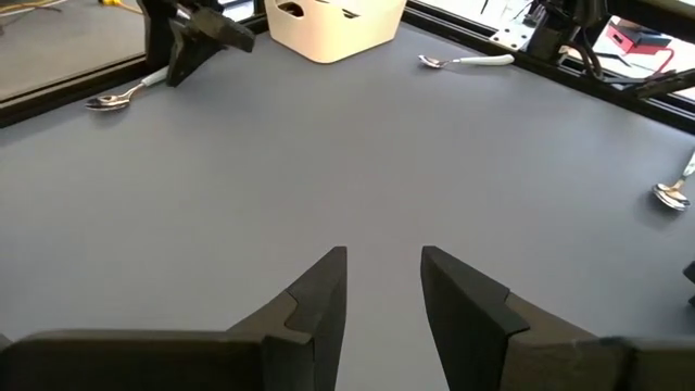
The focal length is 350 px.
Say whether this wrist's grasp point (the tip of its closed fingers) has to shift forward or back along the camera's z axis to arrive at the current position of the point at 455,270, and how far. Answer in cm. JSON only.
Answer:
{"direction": "back", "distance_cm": 2.2}

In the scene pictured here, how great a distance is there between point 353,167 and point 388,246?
9.5 cm

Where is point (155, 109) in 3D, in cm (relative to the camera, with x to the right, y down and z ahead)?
(-20.7, -9.6, 37.1)

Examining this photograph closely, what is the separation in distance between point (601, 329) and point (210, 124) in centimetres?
39.2

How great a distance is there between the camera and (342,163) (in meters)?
0.351

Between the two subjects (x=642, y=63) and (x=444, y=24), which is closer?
(x=444, y=24)

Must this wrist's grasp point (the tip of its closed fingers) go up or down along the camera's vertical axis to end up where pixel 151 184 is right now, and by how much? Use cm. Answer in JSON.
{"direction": "up", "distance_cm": 3.2}

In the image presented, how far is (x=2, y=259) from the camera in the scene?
24.1cm

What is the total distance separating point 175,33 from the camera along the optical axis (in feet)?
1.258

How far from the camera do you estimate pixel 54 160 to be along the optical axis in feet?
1.007

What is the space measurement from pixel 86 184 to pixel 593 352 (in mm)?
358

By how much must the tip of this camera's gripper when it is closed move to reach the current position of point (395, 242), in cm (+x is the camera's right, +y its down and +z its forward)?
(2.7, 1.7, 18.3)

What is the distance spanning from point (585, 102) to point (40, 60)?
8.284 ft

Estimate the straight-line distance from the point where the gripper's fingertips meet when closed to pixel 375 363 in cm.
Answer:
14.5

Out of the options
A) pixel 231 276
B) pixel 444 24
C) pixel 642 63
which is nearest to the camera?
pixel 231 276

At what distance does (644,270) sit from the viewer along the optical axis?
305mm

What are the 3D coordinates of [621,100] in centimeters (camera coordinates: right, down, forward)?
(38.8, -14.1, 49.9)

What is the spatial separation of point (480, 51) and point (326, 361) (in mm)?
610

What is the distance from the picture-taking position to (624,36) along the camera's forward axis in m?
2.266

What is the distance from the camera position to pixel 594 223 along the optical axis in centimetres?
33.7

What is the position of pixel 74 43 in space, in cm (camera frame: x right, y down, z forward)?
(-162.2, -91.1, 204.2)

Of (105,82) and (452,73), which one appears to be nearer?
(105,82)

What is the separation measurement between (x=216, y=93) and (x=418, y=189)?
25.5cm

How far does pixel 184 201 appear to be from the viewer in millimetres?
294

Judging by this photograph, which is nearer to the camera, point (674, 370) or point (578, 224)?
point (674, 370)

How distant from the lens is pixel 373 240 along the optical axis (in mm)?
291

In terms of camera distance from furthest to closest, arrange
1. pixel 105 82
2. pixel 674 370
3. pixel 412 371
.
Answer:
pixel 105 82
pixel 412 371
pixel 674 370
